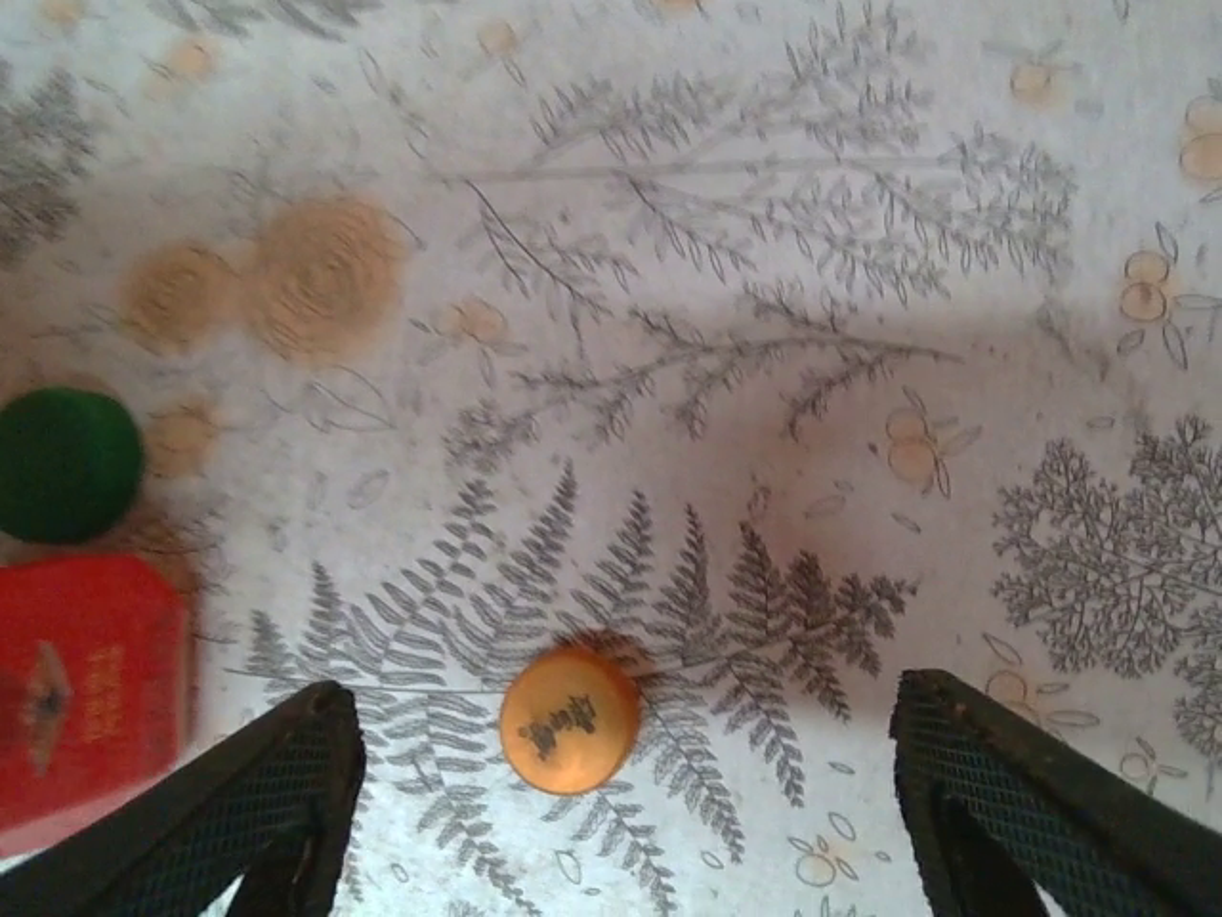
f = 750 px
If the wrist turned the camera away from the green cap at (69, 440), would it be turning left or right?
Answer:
right
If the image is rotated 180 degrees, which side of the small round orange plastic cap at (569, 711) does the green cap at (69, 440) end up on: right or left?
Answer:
right
